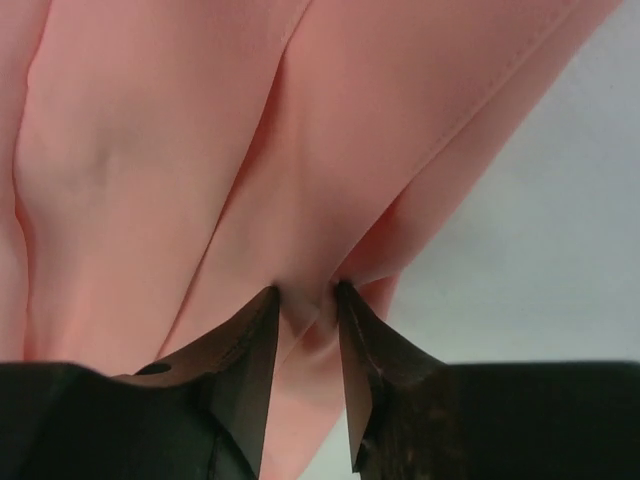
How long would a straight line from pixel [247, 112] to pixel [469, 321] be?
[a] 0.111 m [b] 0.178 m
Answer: a
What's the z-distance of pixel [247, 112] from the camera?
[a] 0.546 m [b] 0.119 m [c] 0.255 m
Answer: b
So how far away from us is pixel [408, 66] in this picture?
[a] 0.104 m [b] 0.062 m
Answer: a
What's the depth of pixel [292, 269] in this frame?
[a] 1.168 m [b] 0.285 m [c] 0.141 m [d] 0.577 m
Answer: c
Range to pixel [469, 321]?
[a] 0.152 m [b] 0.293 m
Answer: a
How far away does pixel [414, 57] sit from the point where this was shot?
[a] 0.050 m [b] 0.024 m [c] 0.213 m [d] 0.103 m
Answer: d
